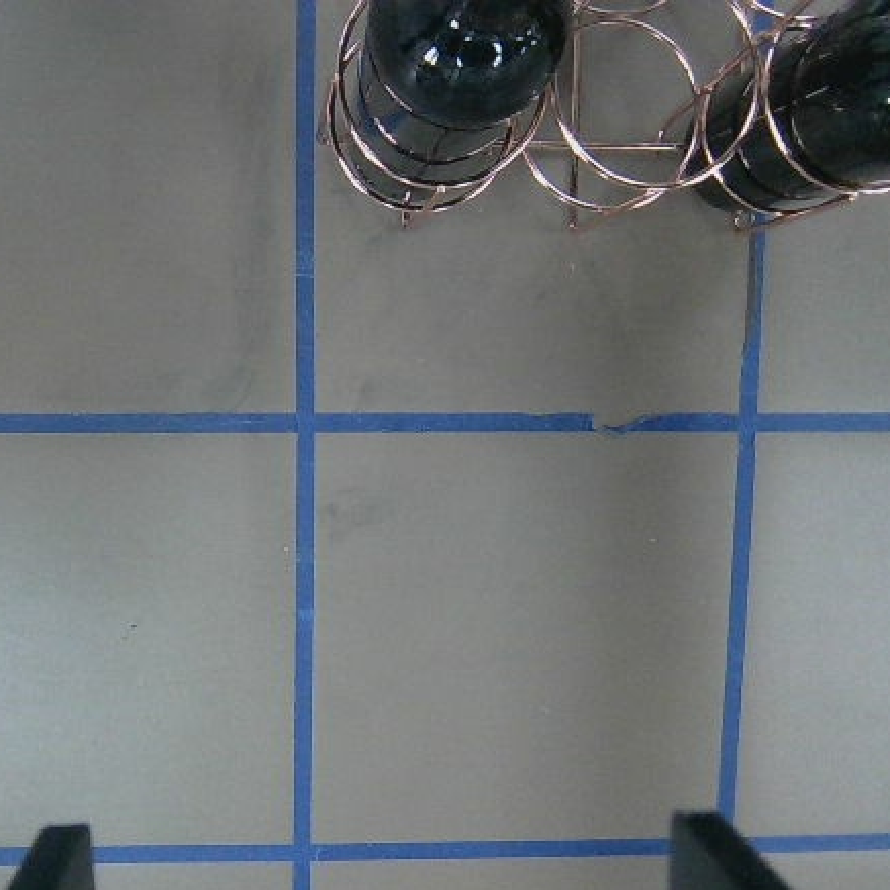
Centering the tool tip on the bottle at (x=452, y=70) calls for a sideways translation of 0.038 m right.
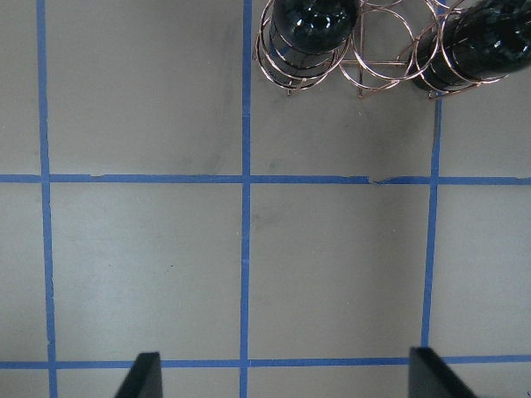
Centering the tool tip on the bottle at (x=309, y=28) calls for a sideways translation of 0.034 m right.
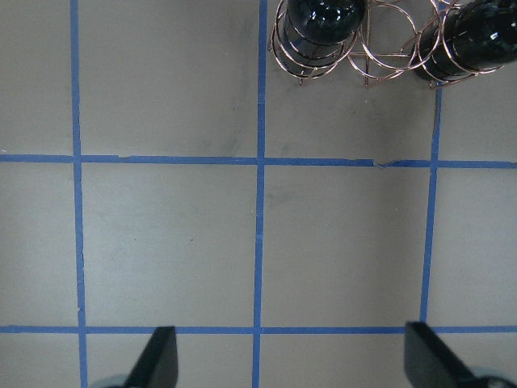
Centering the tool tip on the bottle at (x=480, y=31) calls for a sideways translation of 0.201 m right.
